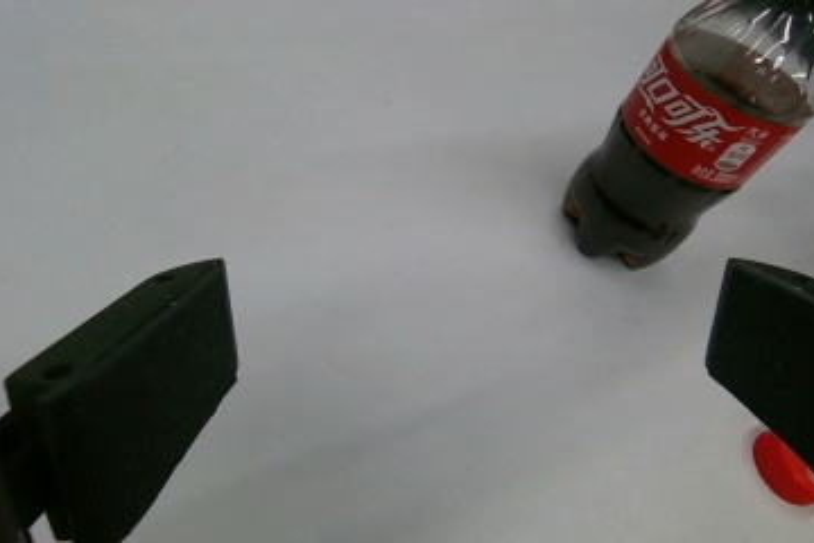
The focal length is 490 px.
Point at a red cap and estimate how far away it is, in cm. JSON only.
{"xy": [790, 478], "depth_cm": 19.8}
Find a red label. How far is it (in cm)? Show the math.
Position in the image: (704, 139)
Endpoints: (636, 87), (761, 164)
Size in the image = sqrt((761 - 636)^2 + (164 - 87)^2) = 147 px
Actual size: about 5.7 cm
Depth = focal length * actual size / size in the image = 490 * 5.7 / 147 = 19.0 cm
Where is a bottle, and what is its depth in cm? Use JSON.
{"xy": [735, 82], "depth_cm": 17.1}
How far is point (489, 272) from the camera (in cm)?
22.6
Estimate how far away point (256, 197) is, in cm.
21.4
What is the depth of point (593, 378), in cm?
20.9
